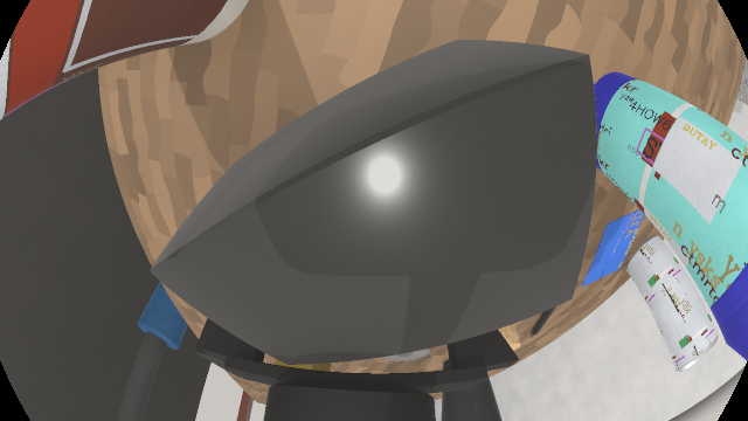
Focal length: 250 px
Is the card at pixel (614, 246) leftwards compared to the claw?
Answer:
No.
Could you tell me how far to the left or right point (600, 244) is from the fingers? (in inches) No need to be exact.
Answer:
Looks like 7 in right.
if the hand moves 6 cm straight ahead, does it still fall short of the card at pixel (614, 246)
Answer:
No.
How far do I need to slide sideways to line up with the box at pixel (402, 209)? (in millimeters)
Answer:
It's 12 mm right.
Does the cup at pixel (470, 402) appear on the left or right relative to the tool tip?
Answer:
The answer is right.
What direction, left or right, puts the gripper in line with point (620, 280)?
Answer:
For point (620, 280), it's right.
